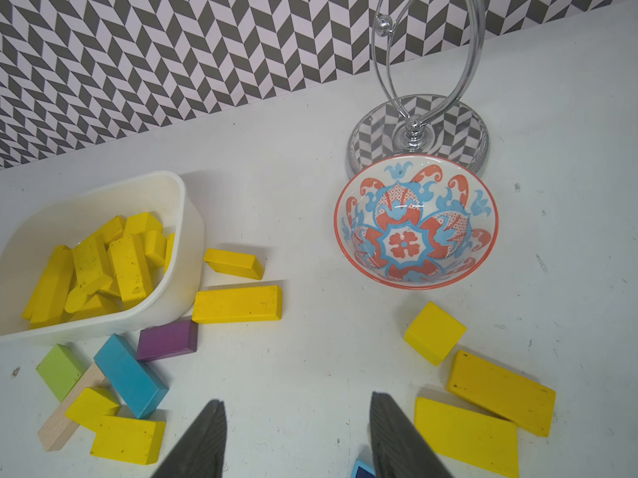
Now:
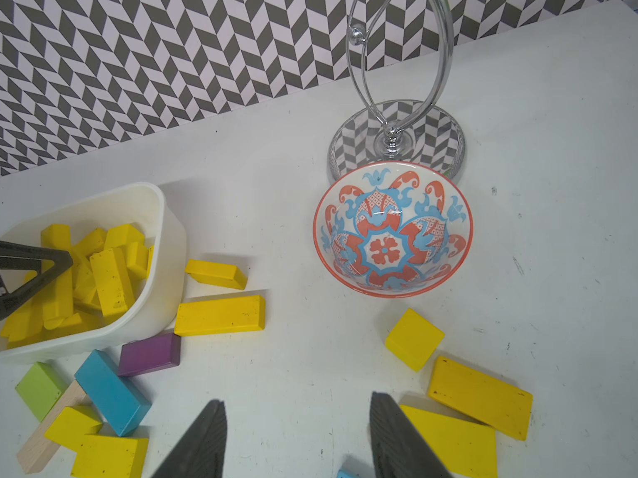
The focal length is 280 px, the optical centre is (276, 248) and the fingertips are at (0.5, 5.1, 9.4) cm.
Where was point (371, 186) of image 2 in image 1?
[392, 179]
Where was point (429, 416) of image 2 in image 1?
[448, 409]
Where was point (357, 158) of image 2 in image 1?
[373, 154]
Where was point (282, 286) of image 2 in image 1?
[299, 276]
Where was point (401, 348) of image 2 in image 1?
[421, 341]
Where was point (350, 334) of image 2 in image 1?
[368, 326]
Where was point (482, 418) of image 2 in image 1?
[503, 413]
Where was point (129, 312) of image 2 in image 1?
[148, 298]
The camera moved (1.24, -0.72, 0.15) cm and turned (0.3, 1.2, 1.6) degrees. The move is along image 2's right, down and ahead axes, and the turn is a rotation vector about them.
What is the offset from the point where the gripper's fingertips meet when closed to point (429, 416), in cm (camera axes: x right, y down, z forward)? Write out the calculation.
In image 1: (448, 409)
Lens distortion: small
With the camera's turn undone = (448, 409) rotated by (-0.3, -1.2, -1.6) degrees = (445, 404)
Shift in x = 445 - 429 = 16 px
Pixels from centre = 445 - 276 = 169 px
Depth = (focal length × move right - pixels from centre × move ahead) / shift = (280 × 1.24 - 169 × 0.15) / 16 = (347.2 - 25.35) / 16 = 321.85 / 16 = 20.1 cm
Right of the camera ≈ 10.9 cm
Down from the camera ≈ 11.3 cm
From the fingertips = (right, down, depth) - fingertips = (10.9, 11.3, 20.1) - (0.5, 5.1, 9.4) = (10.4, 6.2, 10.7) cm
Between the fingers? no
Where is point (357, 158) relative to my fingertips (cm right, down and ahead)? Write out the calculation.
In image 1: (373, 154)
Lens distortion: small, but non-square pixels can throw off triangulation
Depth ≈ 30.6 cm
Right of the camera ≈ 8.8 cm
Down from the camera ≈ -9.2 cm
From the fingertips = (right, down, depth) - fingertips = (8.8, -9.2, 30.6) - (0.5, 5.1, 9.4) = (8.3, -14.3, 21.2) cm
Between the fingers? no
